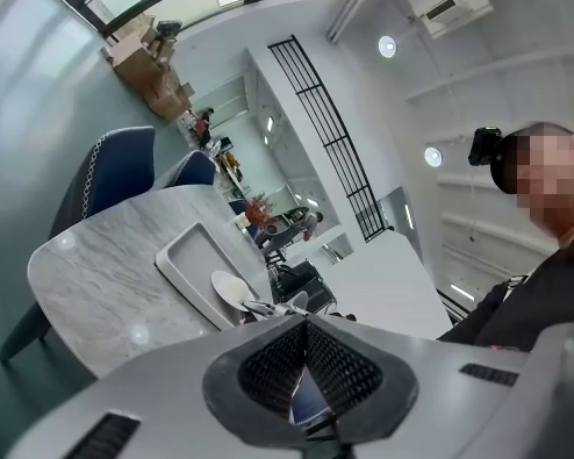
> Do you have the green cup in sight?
No
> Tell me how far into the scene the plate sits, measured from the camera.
~0.46 meters
